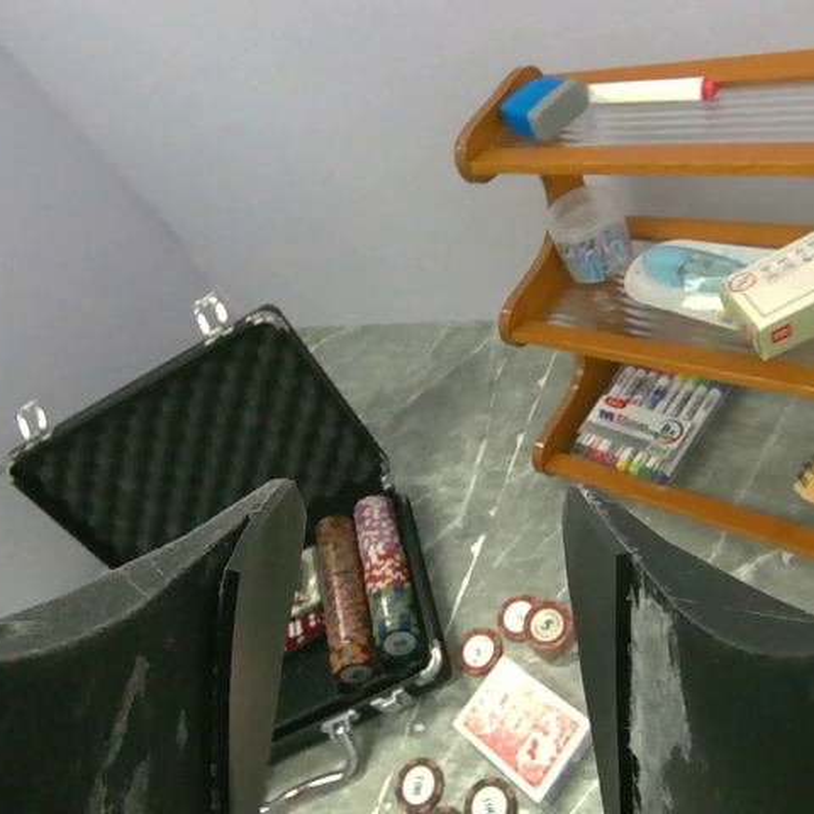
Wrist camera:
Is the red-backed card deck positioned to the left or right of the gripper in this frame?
Right
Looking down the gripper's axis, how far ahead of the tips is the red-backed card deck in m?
Approximately 0.083 metres
